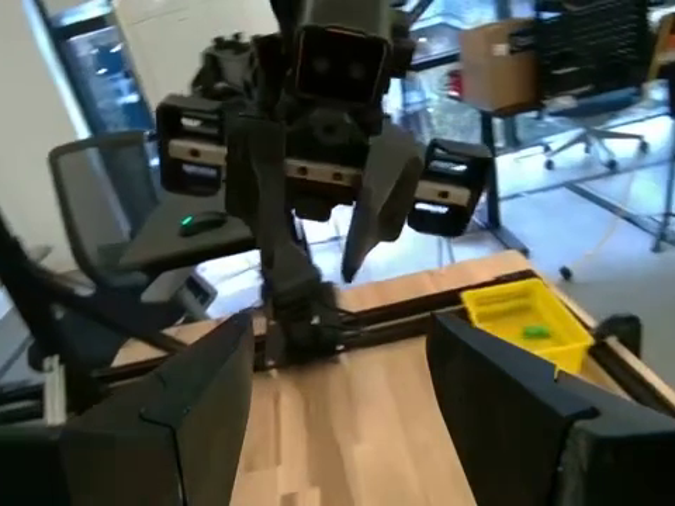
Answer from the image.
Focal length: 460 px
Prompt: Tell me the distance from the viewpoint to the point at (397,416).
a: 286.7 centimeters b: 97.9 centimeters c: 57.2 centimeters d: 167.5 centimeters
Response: c

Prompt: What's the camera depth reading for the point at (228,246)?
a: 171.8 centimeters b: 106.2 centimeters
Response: b

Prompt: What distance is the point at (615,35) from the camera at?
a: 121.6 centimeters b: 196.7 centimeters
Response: b

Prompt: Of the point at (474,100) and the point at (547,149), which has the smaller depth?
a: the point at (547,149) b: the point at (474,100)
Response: b

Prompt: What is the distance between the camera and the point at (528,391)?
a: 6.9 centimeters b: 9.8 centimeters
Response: a

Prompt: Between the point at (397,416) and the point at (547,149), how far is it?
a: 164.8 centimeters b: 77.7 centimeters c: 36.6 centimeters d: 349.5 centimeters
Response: d

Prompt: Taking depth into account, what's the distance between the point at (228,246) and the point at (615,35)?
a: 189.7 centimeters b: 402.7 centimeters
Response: a

